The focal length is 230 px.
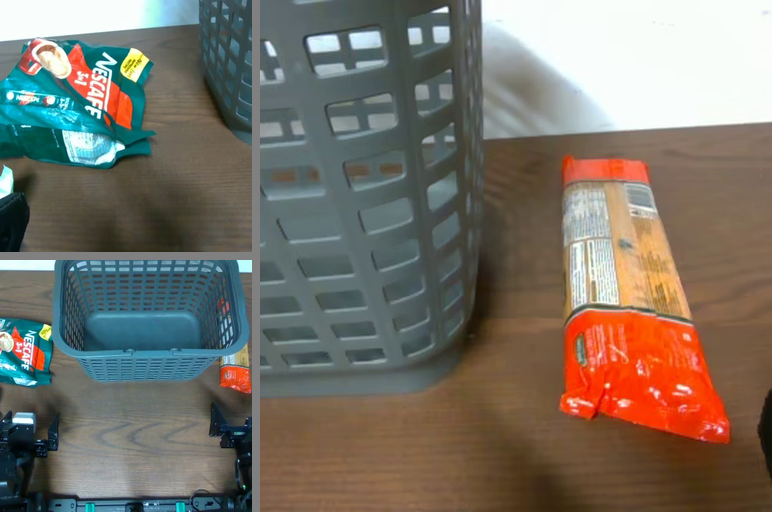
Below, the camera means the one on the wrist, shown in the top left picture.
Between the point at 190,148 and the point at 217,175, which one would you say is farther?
the point at 190,148

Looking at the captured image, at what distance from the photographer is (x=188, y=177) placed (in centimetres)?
26.0

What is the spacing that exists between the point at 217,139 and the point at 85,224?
0.191 m

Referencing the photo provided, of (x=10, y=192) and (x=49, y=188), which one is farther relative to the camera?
(x=49, y=188)

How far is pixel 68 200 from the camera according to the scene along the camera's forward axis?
10.09 inches

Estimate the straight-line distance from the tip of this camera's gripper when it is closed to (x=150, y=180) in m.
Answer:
0.171

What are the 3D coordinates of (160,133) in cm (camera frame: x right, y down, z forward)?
(4.8, 1.0, 31.3)

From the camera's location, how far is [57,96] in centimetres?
24.3

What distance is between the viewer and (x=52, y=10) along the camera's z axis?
0.558m

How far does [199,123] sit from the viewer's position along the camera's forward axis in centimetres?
31.8

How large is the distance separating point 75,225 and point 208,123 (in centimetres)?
21.5

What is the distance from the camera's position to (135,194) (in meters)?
0.252

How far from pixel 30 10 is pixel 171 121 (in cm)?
46.6

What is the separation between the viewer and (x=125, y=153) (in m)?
0.256

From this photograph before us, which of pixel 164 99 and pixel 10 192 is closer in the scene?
pixel 10 192

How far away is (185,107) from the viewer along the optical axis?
0.344 m

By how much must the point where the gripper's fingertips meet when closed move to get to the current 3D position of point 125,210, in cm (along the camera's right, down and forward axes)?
(-0.4, 5.5, 14.5)

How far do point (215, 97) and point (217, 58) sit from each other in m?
0.084

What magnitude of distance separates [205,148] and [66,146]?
0.560ft

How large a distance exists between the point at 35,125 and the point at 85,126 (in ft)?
0.170

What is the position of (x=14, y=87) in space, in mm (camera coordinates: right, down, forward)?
(-117, -41, 244)

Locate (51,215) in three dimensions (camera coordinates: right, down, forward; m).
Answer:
(-0.079, 0.095, 0.246)

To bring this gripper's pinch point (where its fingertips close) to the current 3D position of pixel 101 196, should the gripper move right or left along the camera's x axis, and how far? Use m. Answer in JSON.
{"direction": "left", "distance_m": 0.031}

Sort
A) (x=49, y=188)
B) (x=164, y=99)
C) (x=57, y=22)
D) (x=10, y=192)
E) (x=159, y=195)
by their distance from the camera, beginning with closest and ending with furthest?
(x=10, y=192) < (x=159, y=195) < (x=49, y=188) < (x=164, y=99) < (x=57, y=22)

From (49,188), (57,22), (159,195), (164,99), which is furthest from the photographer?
(57,22)

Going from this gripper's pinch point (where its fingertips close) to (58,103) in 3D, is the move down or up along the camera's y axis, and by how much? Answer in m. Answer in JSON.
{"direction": "up", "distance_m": 0.057}

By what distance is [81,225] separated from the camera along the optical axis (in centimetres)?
23.4
